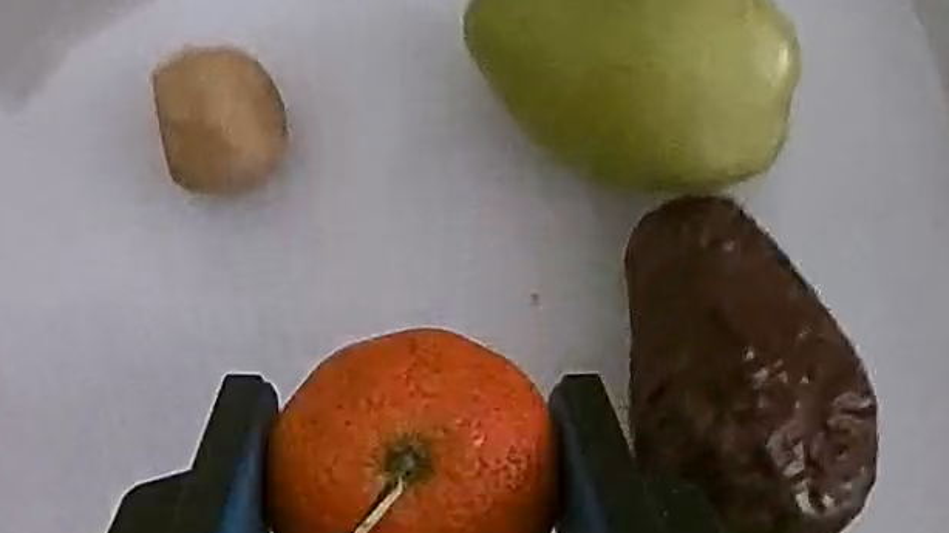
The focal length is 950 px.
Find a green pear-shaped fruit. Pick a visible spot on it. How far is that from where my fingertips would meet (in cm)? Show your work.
Where the fingertips would meet: pixel (409, 421), depth ≈ 12.9 cm
Green pear-shaped fruit: pixel (632, 61), depth ≈ 12.9 cm
Forward = object depth - fingertip depth = 12.9 - 12.9 = 0.0 cm
Right of the fingertips ≈ 3.1 cm
Down from the fingertips ≈ -5.0 cm
Straight-line distance = √(forward² + right² + down²) = √(0.0² + 3.1² + (-5.0)²) = 5.9 cm
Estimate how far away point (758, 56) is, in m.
0.127
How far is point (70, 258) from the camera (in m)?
0.171
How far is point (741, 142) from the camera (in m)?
0.129
